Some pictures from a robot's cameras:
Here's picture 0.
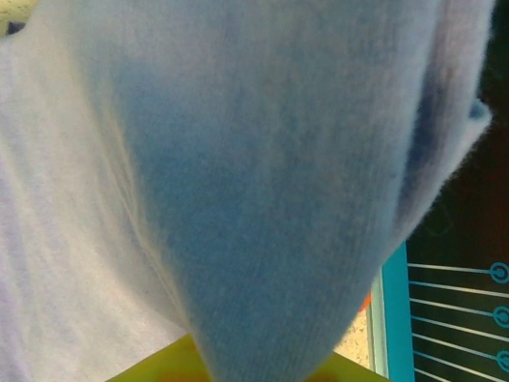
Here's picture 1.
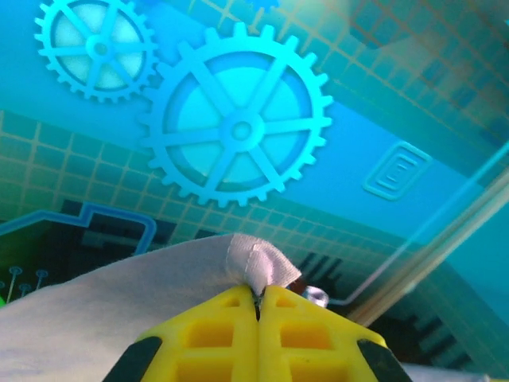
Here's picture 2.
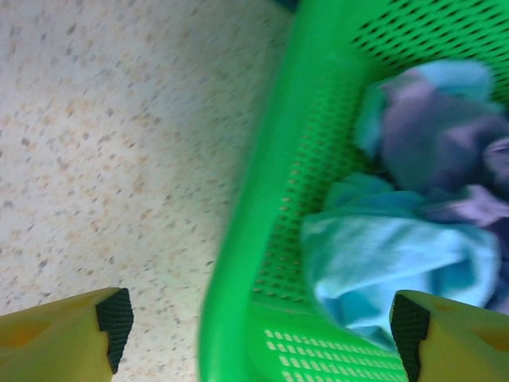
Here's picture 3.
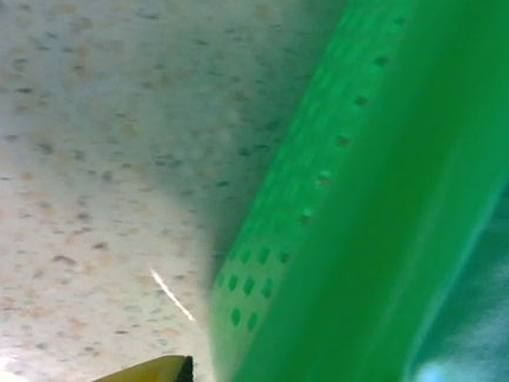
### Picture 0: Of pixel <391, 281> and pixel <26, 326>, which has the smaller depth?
Pixel <26, 326> sits closer.

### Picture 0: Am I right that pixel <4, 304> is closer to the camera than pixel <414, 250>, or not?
Yes.

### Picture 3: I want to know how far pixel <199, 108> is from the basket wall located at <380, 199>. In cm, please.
They're about 9.1 cm apart.

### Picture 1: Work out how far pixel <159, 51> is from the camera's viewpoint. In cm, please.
I'd estimate 36.7 cm.

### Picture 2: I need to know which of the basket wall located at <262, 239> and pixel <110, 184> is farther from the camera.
Probably pixel <110, 184>.

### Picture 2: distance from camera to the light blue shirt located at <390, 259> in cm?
Estimated at 15.3 cm.

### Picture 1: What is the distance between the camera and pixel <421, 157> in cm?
Pixel <421, 157> sits about 59.1 cm away.

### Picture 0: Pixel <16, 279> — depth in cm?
It's 22.4 cm away.

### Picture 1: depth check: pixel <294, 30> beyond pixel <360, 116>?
No.

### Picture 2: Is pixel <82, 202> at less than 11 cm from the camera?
No.

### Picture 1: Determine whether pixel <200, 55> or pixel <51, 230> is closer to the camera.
That's pixel <200, 55>.

